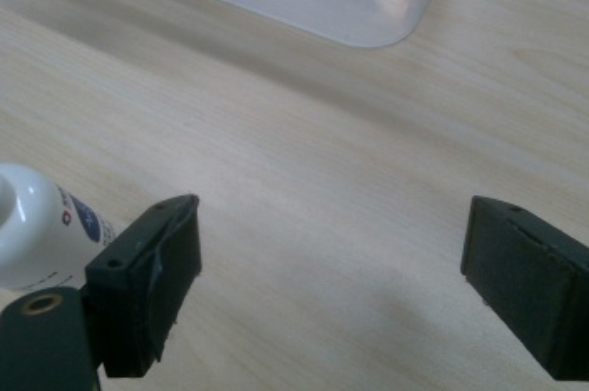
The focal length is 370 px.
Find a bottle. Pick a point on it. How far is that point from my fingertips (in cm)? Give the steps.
Where the fingertips would meet: at (326, 211), depth ≈ 11.2 cm
Bottle: at (25, 236), depth ≈ 8.5 cm
Forward = object depth − fingertip depth = 8.5 − 11.2 = -2.7 cm
Right of the fingertips ≈ -7.3 cm
Down from the fingertips ≈ 0.4 cm
Distance = √(forward² + right² + down²) = √((-2.7)² + (-7.3)² + 0.4²) = 7.8 cm
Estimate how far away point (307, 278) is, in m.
0.132
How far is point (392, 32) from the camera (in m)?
0.178
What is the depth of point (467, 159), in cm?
14.9
